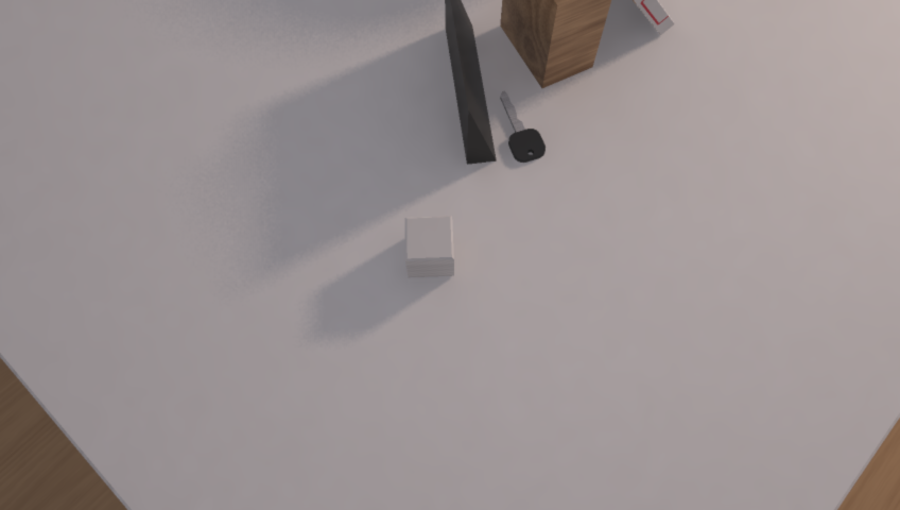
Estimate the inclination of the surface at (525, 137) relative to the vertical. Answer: ~90 deg
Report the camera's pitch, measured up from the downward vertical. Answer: ~23 deg
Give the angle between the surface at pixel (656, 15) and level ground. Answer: ~90 deg
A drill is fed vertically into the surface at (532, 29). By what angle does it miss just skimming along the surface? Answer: ~0 deg
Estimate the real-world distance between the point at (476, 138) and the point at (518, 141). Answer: ~42 mm
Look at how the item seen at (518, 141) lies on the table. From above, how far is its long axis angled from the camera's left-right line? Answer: ~71 deg
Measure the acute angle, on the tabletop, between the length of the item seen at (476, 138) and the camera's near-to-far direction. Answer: ~6 deg
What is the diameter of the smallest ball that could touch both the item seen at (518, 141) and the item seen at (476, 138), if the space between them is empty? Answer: ~10 mm
